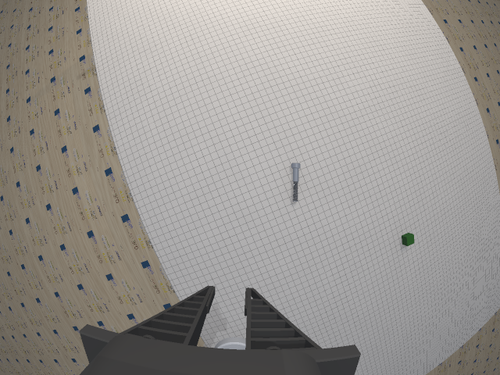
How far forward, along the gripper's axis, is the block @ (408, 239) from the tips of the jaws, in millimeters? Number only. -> 272
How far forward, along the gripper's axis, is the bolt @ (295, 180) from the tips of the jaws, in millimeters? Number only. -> 272
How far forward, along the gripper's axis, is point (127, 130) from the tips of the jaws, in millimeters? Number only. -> 275
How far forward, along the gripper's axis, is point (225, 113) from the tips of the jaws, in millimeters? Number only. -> 281
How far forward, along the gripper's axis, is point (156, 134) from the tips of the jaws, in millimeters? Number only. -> 277
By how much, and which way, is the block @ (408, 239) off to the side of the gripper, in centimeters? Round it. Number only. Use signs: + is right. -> 32
